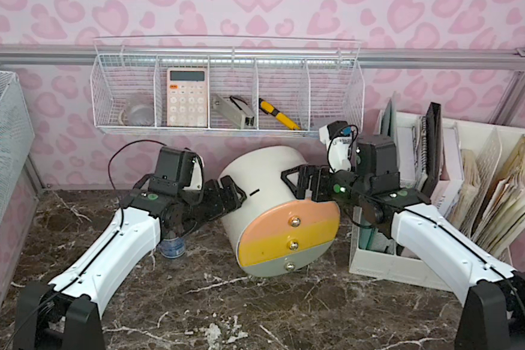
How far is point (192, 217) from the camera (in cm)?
78.1
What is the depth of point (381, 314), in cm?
98.4
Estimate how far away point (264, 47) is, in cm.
97.9
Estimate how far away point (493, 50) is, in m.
0.981
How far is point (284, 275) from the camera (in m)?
1.042
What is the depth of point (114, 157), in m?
0.778
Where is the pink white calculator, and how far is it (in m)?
(186, 87), 0.966 m
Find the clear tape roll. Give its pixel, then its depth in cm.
(143, 114), 99.8 cm
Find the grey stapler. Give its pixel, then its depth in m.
(231, 107), 1.022 m
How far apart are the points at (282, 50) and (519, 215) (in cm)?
58.9
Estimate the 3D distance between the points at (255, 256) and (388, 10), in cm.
57.3
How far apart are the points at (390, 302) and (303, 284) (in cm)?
19.3
